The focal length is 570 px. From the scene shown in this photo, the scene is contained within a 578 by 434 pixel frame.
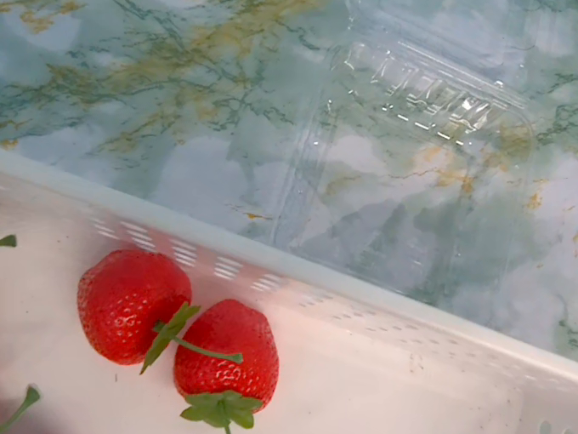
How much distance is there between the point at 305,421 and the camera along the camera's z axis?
9.56 inches

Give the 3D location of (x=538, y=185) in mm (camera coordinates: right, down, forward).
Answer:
(125, -14, 276)

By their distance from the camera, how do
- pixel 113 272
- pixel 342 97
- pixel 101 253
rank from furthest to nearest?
pixel 342 97, pixel 101 253, pixel 113 272

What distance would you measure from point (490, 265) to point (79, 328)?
184mm

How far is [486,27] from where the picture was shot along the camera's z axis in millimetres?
284

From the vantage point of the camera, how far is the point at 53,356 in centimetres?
23.1

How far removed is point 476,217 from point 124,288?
16.2 centimetres

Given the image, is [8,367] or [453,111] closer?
[8,367]

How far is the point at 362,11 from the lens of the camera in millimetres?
274

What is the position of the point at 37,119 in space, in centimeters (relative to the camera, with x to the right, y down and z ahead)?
(-10.1, -3.7, 24.4)

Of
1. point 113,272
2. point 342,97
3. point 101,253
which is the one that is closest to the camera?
point 113,272

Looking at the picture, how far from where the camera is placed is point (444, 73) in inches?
10.90

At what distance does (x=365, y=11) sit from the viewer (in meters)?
0.274

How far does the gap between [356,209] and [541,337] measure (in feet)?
0.352

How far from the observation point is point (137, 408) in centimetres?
23.3

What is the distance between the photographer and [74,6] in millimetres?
253

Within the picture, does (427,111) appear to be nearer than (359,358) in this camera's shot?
No

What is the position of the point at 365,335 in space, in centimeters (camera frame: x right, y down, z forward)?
(3.6, 5.0, 25.2)

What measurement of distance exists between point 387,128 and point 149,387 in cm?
15.0

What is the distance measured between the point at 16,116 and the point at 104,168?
39 millimetres

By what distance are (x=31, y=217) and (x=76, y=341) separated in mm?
50

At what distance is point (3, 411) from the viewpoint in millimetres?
225

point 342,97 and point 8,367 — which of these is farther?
point 342,97
